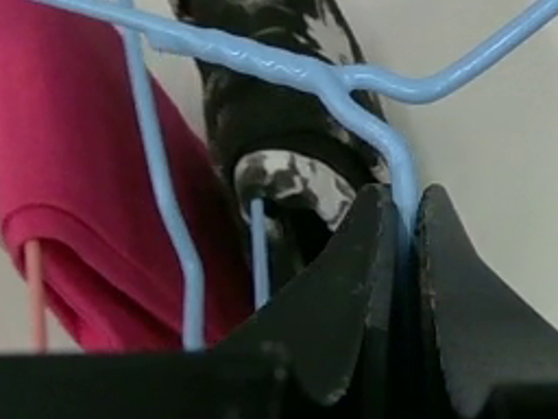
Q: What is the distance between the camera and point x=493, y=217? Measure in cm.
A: Roughly 54.3 cm
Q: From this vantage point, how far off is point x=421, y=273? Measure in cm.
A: Roughly 10.3 cm
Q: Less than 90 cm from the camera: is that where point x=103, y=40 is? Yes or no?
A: Yes
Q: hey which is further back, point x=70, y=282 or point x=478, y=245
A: Point x=478, y=245
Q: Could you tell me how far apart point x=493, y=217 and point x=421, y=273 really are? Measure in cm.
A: Roughly 45.7 cm
